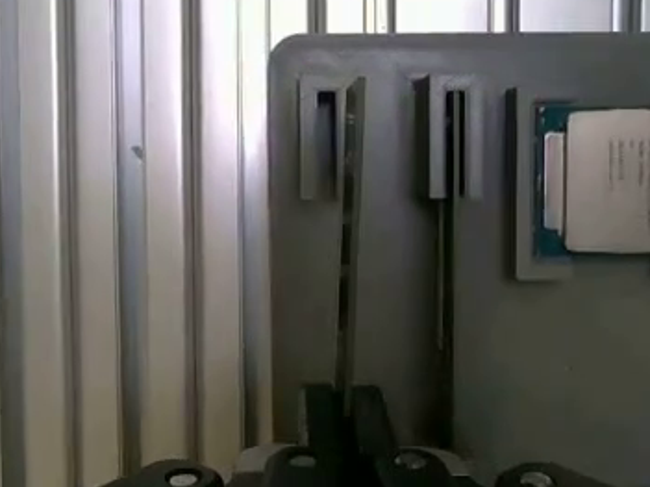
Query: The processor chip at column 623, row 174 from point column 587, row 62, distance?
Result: 1.5 in.
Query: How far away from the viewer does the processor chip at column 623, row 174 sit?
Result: 8.5 in.
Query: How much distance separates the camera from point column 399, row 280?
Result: 9.0 in.
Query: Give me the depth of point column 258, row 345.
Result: 9.5 in.
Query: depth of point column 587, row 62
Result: 8.8 in.
